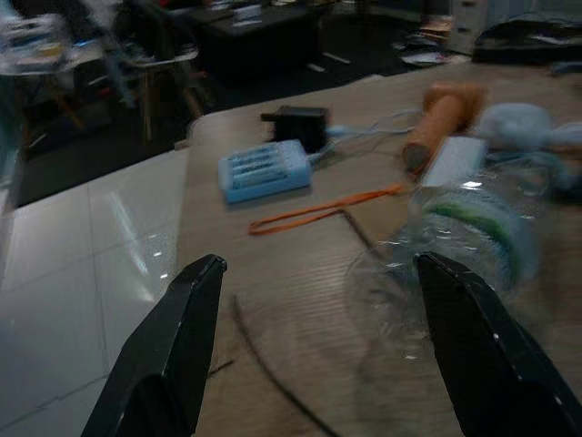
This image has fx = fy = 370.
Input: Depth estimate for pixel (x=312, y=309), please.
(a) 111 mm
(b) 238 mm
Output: (b) 238 mm
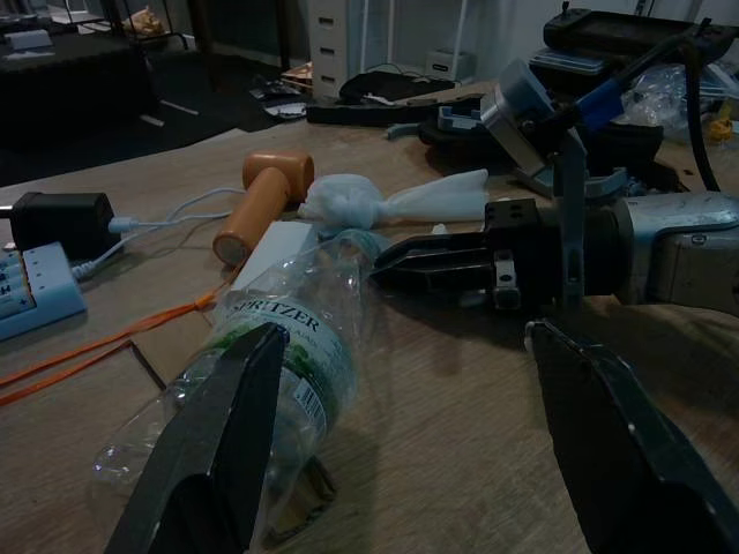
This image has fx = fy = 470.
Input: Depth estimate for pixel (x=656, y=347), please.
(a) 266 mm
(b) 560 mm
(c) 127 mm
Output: (a) 266 mm
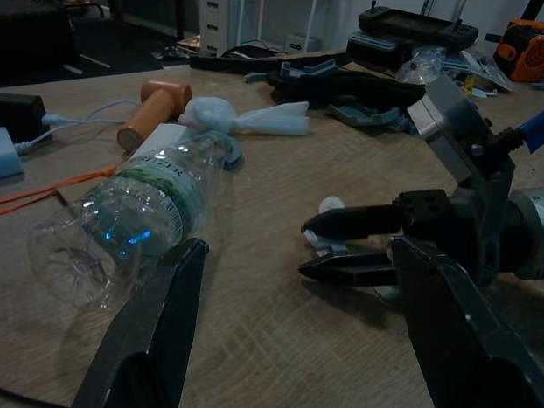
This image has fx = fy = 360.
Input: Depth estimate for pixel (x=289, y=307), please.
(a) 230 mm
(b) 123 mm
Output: (a) 230 mm
